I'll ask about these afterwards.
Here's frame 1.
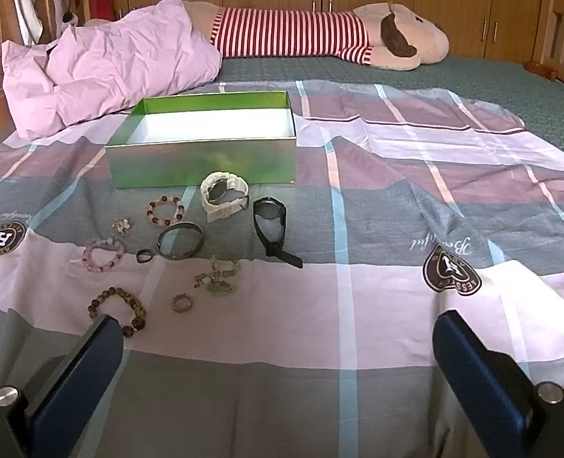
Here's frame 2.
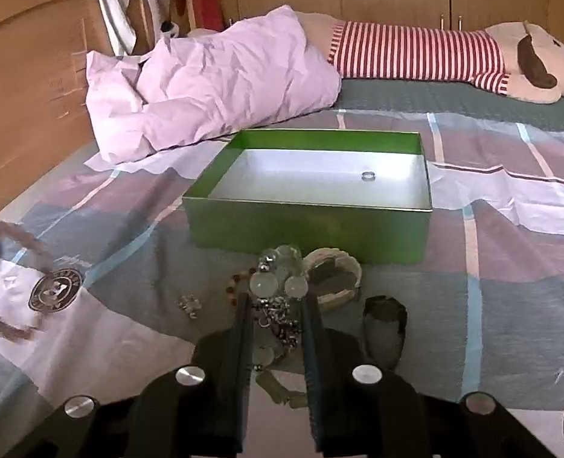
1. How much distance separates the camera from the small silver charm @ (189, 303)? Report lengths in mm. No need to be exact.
About 377 millimetres
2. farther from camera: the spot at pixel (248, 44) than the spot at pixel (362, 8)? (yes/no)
No
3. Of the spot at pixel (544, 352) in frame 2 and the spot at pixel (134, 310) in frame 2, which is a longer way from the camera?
The spot at pixel (134, 310) in frame 2
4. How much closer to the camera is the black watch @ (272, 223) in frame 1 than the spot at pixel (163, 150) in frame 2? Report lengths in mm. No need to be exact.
232 millimetres
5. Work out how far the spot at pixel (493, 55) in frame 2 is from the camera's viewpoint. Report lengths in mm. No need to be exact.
About 837 millimetres
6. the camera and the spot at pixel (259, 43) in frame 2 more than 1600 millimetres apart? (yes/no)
No
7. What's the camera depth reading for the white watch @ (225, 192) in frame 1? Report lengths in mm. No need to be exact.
About 508 millimetres
